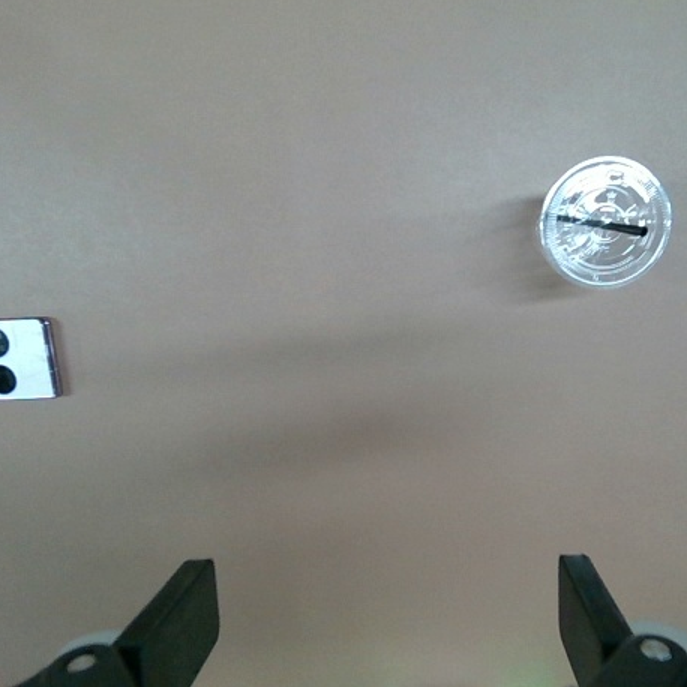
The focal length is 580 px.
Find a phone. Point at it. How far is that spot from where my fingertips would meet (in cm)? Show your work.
Where the fingertips would meet: at (388, 566), depth ≈ 16.4 cm
Phone: at (17, 360), depth ≈ 60.7 cm
Ahead = object depth − fingertip depth = 60.7 − 16.4 = 44.3 cm
Right of the fingertips ≈ -42.2 cm
Down from the fingertips ≈ -5.4 cm
Total distance = √(ahead² + right² + down²) = √(44.3² + (-42.2)² + (-5.4)²) = 61.4 cm
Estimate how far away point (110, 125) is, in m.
0.572
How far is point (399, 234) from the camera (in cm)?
58.1
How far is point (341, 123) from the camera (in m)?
0.563
